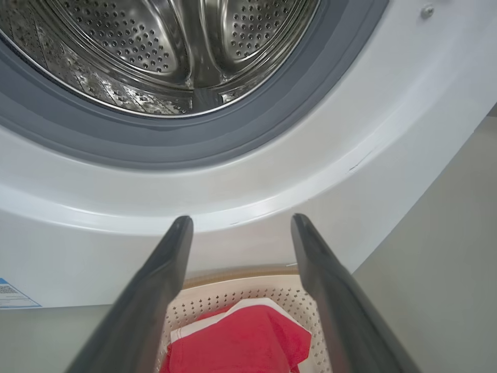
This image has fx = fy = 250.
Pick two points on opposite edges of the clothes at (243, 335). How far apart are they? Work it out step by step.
True size: about 19.7 cm
Edge pixels: (170, 335), (311, 335)
Size in pixels = 311 - 170 = 141 px
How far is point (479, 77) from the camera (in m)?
0.192
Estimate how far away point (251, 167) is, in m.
0.260
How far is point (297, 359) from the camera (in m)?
0.330
